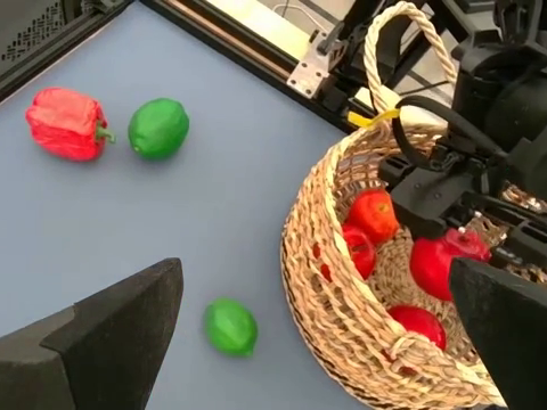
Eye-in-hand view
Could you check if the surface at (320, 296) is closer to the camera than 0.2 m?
no

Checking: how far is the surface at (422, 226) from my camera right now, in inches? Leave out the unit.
11.8

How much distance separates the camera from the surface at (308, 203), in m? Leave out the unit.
0.378

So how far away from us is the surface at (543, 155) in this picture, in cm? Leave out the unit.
22.1

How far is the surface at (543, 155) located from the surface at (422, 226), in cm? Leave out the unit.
10.1

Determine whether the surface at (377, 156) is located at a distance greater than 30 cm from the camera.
yes

